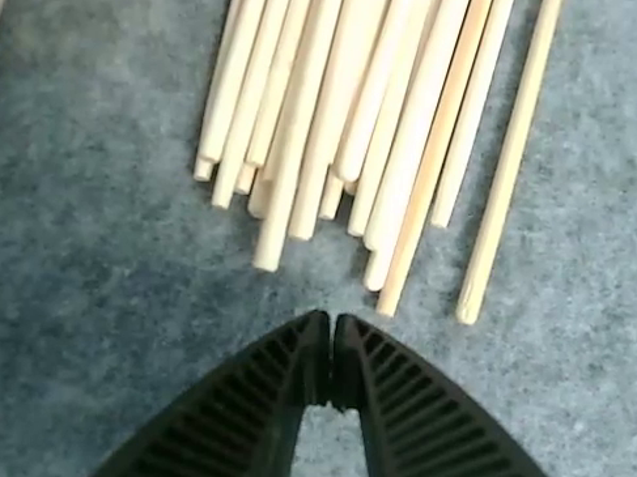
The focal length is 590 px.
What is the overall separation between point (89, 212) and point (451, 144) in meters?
0.092

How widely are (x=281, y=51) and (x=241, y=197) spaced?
0.127ft

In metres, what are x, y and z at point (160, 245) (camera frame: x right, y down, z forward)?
(-0.038, 0.001, 0.146)

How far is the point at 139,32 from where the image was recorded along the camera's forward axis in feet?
0.512

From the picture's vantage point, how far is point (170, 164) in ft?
0.492

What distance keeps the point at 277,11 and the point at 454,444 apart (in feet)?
0.376

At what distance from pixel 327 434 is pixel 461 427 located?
0.055 m

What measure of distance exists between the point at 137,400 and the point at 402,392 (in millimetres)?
67

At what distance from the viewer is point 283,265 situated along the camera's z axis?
5.79 inches

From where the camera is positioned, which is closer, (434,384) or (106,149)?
(434,384)

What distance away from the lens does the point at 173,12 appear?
0.158 meters

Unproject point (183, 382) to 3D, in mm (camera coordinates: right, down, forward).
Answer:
(-31, 33, 140)

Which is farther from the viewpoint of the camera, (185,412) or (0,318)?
(0,318)

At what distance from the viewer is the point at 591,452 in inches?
5.71

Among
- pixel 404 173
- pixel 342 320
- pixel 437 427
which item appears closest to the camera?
pixel 437 427

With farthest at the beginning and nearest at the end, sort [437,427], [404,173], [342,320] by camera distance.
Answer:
[404,173] > [342,320] > [437,427]

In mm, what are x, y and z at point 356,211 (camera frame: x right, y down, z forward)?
(9, -7, 143)

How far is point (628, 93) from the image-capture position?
6.54 inches

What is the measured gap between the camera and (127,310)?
5.59 inches

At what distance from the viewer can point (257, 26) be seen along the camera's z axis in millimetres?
152

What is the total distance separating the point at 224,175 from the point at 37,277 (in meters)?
0.048

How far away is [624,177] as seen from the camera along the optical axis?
0.527 ft
